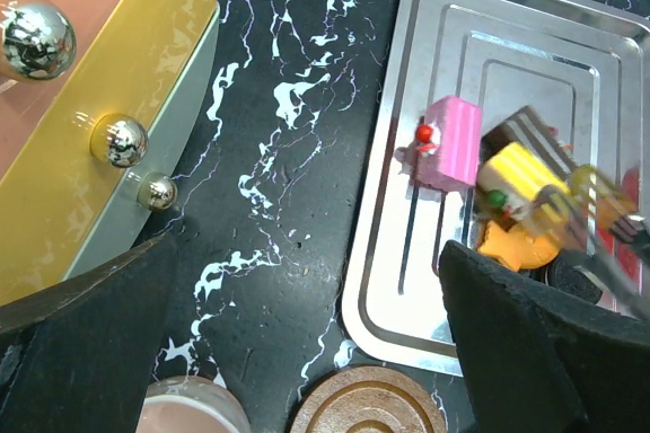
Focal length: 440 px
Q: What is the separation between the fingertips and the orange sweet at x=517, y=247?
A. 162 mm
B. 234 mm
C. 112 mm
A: B. 234 mm
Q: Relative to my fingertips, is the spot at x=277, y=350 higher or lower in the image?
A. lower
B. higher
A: A. lower
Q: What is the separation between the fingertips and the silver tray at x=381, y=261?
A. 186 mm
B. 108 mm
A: A. 186 mm
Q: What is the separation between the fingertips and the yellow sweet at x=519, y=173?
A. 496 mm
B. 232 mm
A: B. 232 mm
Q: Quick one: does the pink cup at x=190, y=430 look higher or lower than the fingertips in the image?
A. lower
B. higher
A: A. lower
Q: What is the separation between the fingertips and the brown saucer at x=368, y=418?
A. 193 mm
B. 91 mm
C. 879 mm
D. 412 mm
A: A. 193 mm
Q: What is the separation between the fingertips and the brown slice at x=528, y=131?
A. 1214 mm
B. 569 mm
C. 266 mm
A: C. 266 mm
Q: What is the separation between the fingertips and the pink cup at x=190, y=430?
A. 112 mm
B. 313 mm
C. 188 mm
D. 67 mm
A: C. 188 mm
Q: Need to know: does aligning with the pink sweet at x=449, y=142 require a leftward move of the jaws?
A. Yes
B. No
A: B. No
